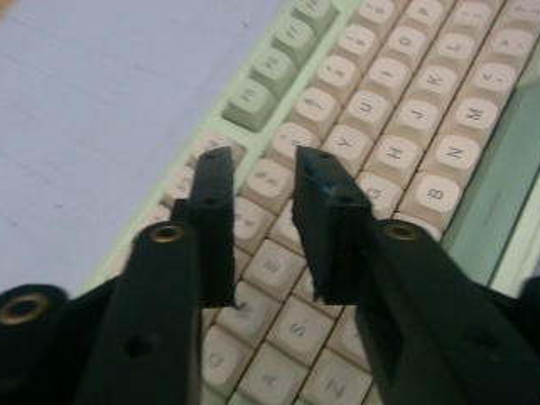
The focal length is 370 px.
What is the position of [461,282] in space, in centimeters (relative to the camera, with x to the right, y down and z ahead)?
(3.3, 1.4, 6.6)

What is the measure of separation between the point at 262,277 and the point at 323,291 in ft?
0.154

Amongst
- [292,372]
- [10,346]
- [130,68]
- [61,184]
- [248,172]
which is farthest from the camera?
[130,68]

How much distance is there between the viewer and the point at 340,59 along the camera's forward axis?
0.160m

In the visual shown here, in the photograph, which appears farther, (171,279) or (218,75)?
(218,75)

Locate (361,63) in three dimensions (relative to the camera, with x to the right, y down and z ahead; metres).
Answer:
(0.040, -0.060, 0.161)

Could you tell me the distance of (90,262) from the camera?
0.181m

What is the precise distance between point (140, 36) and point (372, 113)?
0.565 feet

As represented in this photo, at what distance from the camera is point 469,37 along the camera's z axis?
159 mm

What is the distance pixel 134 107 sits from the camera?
0.215 meters

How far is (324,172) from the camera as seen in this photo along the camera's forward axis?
0.096 meters

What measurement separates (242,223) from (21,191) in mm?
153

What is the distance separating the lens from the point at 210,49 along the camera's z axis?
0.733ft

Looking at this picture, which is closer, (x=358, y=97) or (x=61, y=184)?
(x=358, y=97)

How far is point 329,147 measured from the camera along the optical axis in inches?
5.80

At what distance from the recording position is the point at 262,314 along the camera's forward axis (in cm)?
12.8

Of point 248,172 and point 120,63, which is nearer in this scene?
point 248,172

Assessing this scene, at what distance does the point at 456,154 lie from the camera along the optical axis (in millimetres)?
141

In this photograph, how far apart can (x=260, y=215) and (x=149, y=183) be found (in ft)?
0.274

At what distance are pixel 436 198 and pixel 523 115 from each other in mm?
49

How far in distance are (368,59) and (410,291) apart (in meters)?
0.127

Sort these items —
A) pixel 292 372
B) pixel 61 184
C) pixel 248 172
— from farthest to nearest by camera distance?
pixel 61 184 → pixel 248 172 → pixel 292 372

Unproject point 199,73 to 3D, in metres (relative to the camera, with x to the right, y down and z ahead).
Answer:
(-0.042, -0.078, 0.217)
